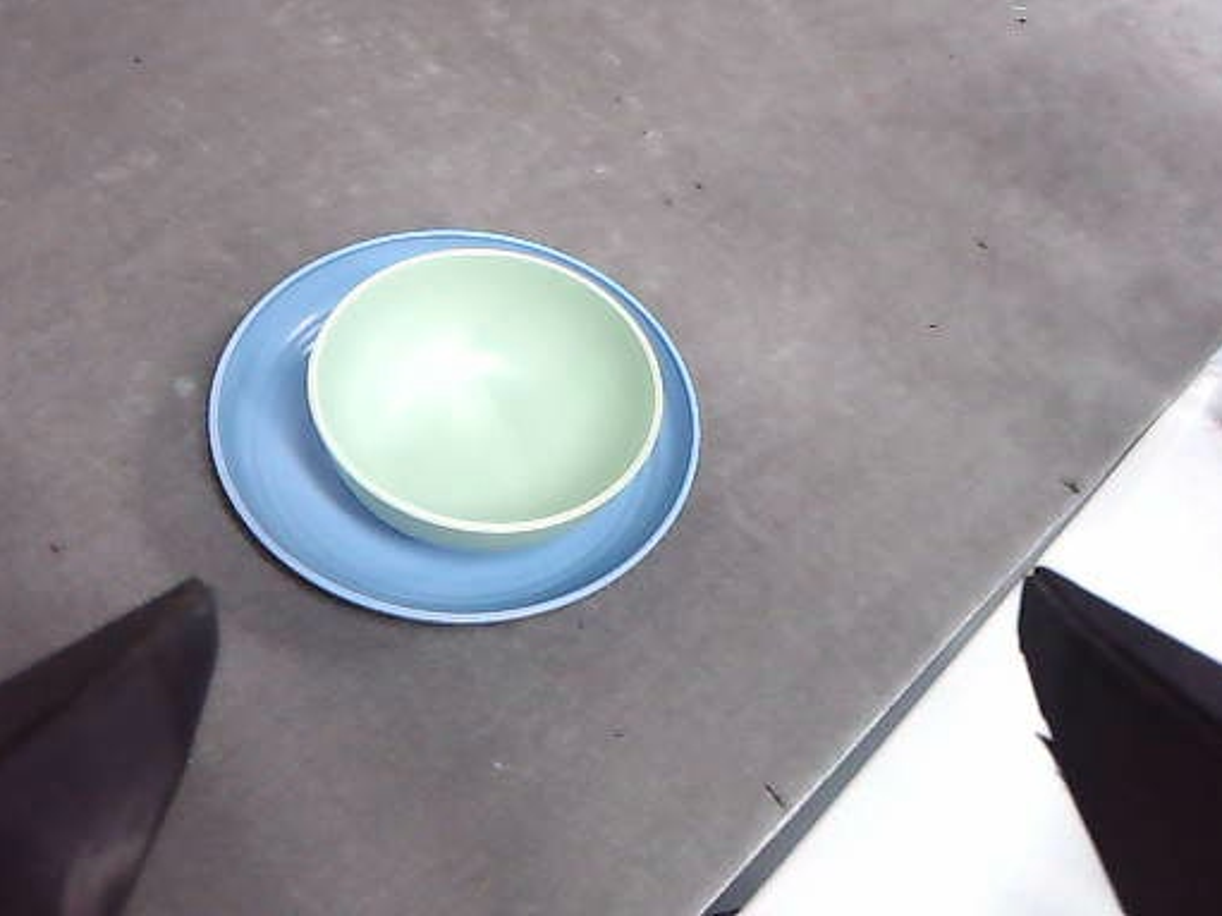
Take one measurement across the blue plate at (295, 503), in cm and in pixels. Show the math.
True span ≈ 20.3 cm
Edge pixels: (209, 413), (698, 439)
Span in pixels = sqrt((698 - 209)^2 + (439 - 413)^2) = 490 px
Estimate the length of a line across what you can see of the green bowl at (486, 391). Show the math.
True span ≈ 13.6 cm
Edge pixels: (344, 478), (623, 311)
Span in pixels = sqrt((623 - 344)^2 + (478 - 311)^2) = 325 px
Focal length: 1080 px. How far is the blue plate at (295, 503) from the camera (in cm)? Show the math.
Distance = focal length * true span / span in pixels = 1080 * 20.3 / 490 = 44.7 cm
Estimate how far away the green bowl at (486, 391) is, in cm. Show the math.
Distance = focal length * true span / span in pixels = 1080 * 13.6 / 325 = 45.2 cm
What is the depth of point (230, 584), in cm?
40.8
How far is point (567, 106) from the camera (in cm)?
62.5
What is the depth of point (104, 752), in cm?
10.0
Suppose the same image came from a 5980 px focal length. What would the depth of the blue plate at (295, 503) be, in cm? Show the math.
Distance = focal length * true span / span in pixels = 5980 * 20.3 / 490 = 247.7 cm
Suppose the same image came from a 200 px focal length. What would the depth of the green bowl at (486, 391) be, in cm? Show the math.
Distance = focal length * true span / span in pixels = 200 * 13.6 / 325 = 8.4 cm
